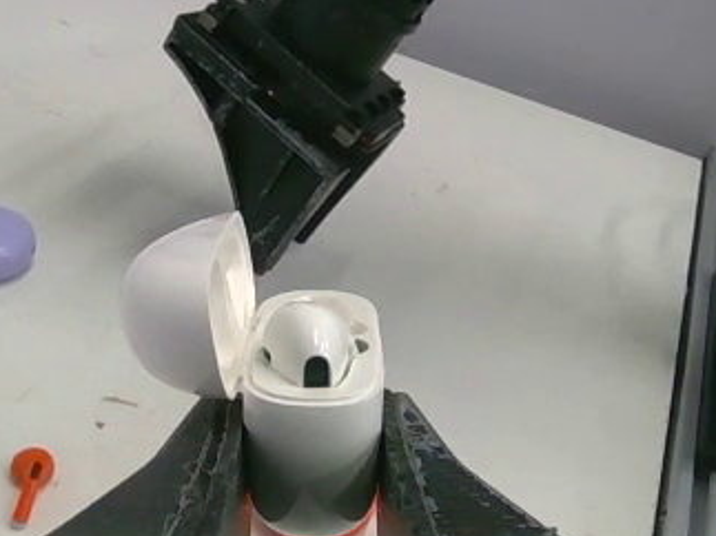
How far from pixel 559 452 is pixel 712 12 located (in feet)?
1.494

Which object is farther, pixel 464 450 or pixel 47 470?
pixel 464 450

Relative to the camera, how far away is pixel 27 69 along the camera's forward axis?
604mm

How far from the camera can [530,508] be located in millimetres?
378

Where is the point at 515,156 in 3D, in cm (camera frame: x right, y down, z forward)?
(11.6, -8.2, 65.7)

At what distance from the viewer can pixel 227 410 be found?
12.7cm

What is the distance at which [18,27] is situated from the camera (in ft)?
2.140

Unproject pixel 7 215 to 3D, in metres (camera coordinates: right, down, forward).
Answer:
(-0.177, -0.026, 0.432)

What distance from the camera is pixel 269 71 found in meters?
0.381

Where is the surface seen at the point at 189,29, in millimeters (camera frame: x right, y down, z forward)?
(-75, -105, 385)

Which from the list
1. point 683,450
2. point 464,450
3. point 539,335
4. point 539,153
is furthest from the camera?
point 539,153

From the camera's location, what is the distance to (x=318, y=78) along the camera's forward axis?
37.4 centimetres

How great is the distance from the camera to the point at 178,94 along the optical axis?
621mm

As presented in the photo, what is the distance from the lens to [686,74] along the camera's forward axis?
73.8cm

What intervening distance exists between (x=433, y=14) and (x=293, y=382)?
2.331 feet

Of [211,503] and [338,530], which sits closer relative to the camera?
[211,503]

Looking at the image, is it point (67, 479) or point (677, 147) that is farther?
point (677, 147)

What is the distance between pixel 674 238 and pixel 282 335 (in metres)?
0.535

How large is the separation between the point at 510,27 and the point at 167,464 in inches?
28.26

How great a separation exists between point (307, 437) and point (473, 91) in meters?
0.652

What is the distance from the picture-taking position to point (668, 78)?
0.744 meters

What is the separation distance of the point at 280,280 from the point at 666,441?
0.709ft

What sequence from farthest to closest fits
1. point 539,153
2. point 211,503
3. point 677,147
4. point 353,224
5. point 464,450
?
point 677,147, point 539,153, point 353,224, point 464,450, point 211,503
